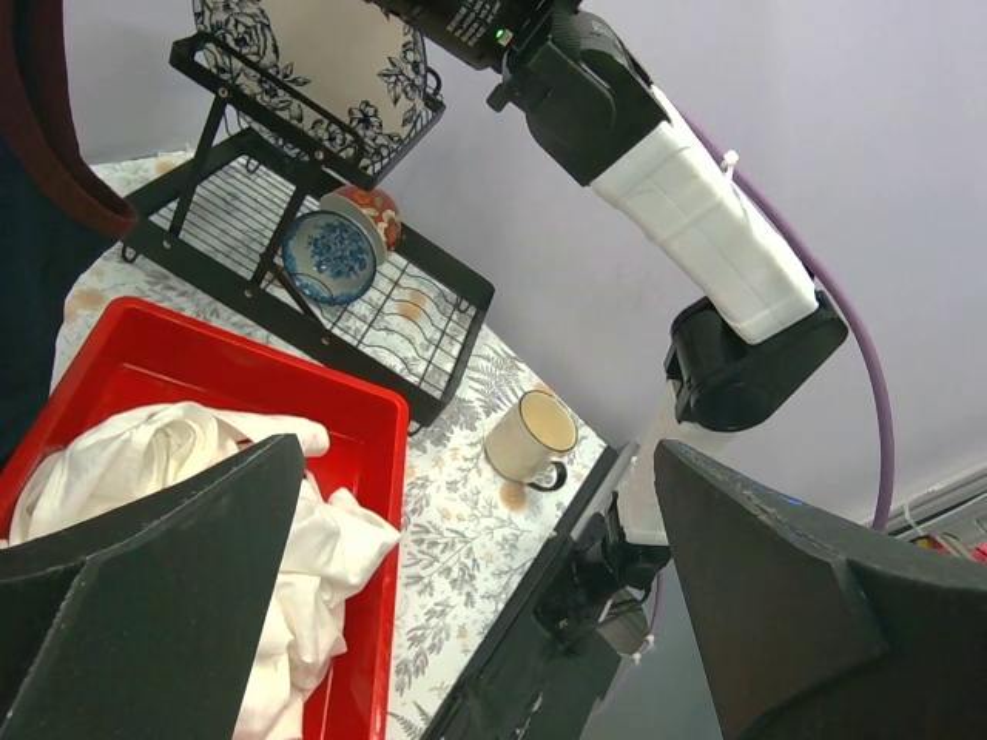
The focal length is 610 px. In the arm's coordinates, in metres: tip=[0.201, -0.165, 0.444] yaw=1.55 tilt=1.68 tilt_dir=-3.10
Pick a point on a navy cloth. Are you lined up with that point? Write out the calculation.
Navy cloth: pixel (31, 262)
Spot straight below the gripper: below the image
Error right in the image ~ -0.185 m
Error up in the image ~ 0.201 m
Image right, in the arm's axes = (cos(yaw), sin(yaw)) = (cos(1.55), sin(1.55)) = (0.021, 1.000)
Image up, in the arm's axes = (-sin(yaw), cos(yaw)) = (-1.000, 0.021)
Move = error right * image right + error up * image up = -0.185 * (0.021, 1.000) + 0.201 * (-1.000, 0.021) = (-0.205, -0.181) m
Target = tip + move = (0.201, -0.165) + (-0.205, -0.181) = (-0.004, -0.346) m
Distance to move = sqrt((-0.205)**2 + (-0.181)**2) = 0.273 m
Lined up (within 0.02 m)? 0.273 >= 0.02, so no
